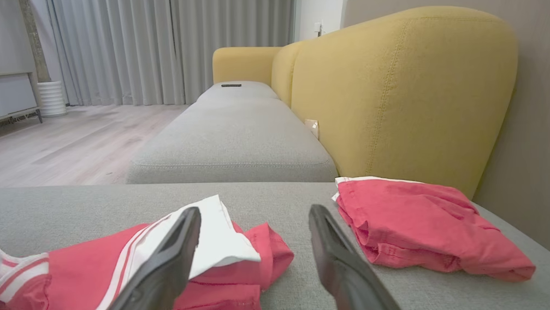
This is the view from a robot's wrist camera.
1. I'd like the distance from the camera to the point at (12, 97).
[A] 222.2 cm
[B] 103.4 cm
A
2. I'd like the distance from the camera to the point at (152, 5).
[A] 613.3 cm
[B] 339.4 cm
B
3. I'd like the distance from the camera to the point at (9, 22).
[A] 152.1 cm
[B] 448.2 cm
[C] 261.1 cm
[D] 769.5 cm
C
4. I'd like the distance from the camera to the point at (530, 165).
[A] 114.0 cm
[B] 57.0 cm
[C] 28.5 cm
B
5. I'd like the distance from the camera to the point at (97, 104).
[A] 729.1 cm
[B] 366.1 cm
B
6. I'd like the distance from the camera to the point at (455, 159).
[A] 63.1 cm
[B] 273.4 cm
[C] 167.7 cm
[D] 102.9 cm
A
